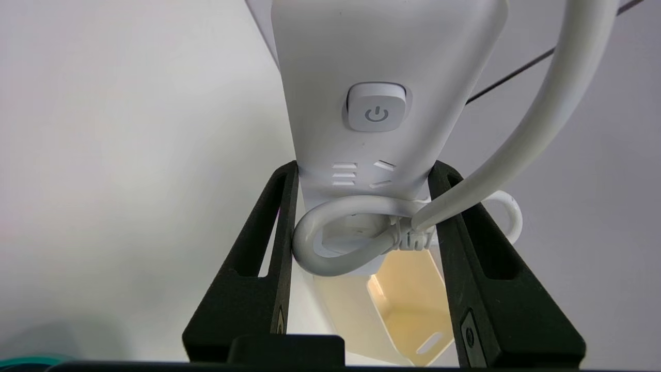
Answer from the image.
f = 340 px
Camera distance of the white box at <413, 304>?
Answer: 44.4cm
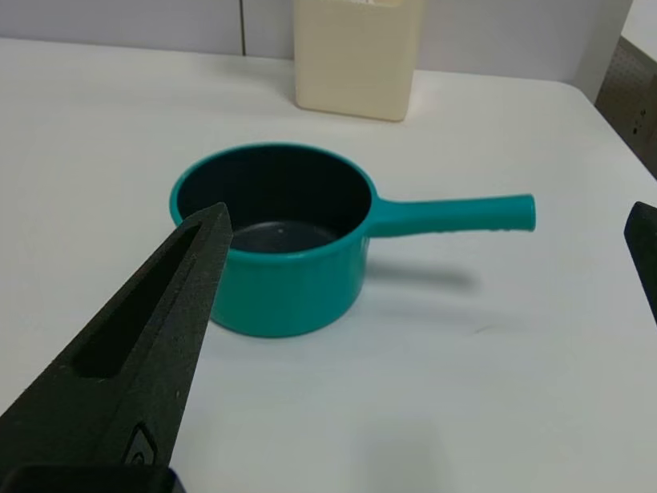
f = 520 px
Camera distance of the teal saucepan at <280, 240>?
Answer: 35.5cm
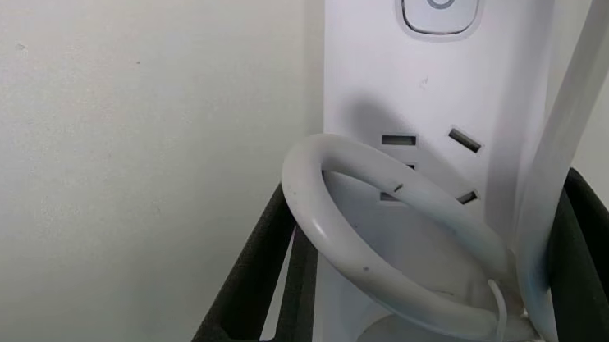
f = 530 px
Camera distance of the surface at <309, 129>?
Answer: 16.7cm
